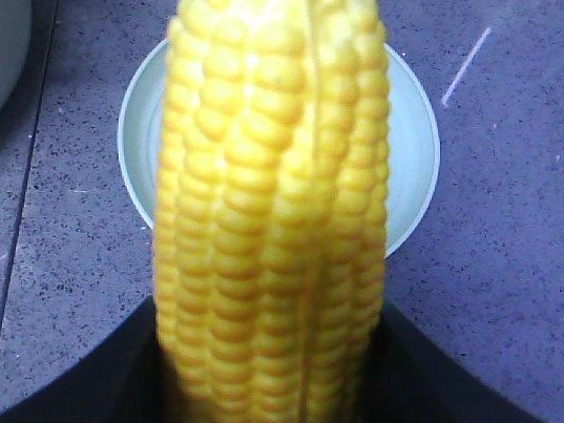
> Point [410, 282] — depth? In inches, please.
13 inches
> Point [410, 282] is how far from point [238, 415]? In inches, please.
10 inches
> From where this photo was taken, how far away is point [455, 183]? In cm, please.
35 centimeters
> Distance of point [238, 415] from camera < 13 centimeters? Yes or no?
yes
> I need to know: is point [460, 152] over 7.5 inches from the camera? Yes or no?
yes
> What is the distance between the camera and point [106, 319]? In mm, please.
293 millimeters
